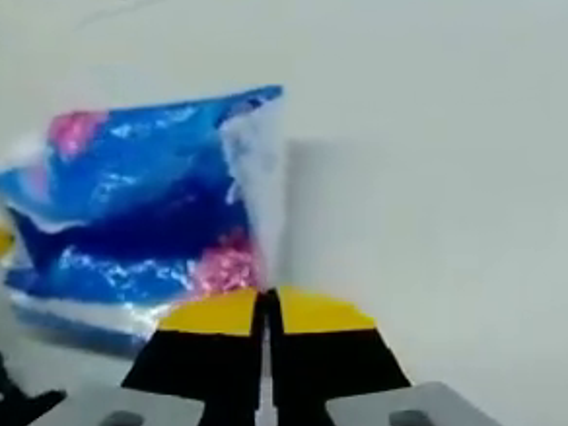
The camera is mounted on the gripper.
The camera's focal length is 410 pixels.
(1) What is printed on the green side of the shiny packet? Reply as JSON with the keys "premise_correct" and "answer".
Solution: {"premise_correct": false, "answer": "The side of the shiny packet in view is mainly blue, not green, with pink patches and a darker blue shape on it."}
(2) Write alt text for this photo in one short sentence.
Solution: A glossy, mostly blue packet lies on a pale surface by the tips of a gripper.
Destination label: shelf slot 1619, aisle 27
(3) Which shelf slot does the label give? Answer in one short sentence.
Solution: The label gives shelf slot 1619.
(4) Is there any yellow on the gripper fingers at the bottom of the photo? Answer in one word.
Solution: Yes
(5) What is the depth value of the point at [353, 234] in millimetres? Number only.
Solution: 157
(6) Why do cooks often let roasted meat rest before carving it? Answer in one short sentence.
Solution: Resting helps the meat hold on to more of its juices when it is cut.
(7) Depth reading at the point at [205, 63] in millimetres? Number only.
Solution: 242
